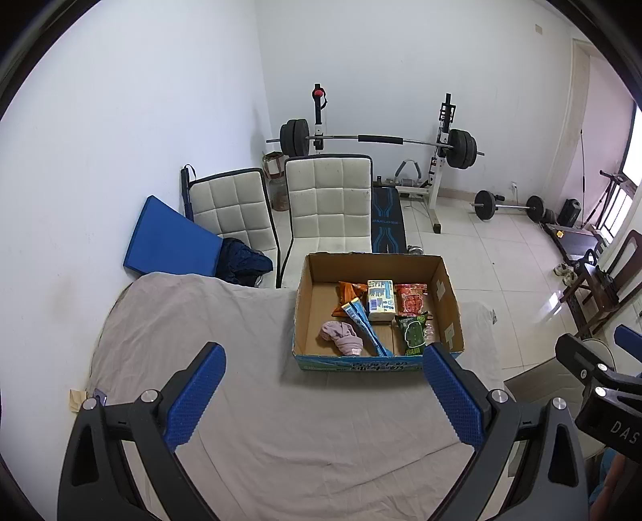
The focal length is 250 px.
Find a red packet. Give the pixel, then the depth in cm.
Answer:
column 409, row 299, 67 cm
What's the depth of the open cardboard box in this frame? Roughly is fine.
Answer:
It's about 60 cm away.
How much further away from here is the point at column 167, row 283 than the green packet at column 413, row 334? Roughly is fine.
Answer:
It's 21 cm deeper.
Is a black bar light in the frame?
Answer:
no
